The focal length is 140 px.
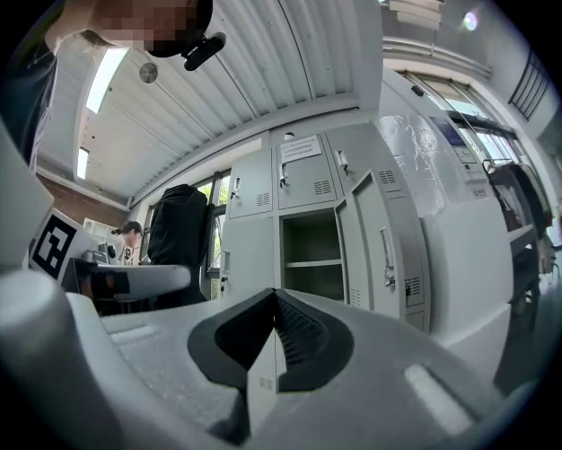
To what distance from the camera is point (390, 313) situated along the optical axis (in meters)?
0.223

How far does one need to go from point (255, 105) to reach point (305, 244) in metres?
1.682

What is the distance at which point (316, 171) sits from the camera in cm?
60.4

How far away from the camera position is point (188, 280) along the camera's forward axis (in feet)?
0.380

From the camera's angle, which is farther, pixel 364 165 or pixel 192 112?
pixel 192 112

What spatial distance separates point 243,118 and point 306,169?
1.505 metres

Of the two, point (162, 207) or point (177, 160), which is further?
point (177, 160)

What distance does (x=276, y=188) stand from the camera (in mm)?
657

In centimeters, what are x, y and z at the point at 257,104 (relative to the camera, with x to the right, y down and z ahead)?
(-27.7, -144.1, 128.9)

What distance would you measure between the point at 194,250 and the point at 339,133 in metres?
0.815

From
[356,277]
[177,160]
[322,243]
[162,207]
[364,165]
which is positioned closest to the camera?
[162,207]

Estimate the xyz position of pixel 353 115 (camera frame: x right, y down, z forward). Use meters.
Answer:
(0.781, -1.171, 1.119)

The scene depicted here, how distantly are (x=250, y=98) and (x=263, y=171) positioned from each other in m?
1.285

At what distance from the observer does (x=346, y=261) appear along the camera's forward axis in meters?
0.465

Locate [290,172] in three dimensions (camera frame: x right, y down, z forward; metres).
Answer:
(0.048, -0.261, 0.652)

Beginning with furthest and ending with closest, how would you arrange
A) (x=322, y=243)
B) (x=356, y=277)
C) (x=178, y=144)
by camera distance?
(x=178, y=144), (x=322, y=243), (x=356, y=277)

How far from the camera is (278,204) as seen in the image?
0.628 meters

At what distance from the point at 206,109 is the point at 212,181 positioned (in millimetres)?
1091

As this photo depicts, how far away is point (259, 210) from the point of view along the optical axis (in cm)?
65.6

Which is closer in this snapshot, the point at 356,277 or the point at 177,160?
the point at 356,277

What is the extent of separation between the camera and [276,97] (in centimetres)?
122.0

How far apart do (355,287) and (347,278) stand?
0.167ft

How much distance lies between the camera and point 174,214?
129 millimetres
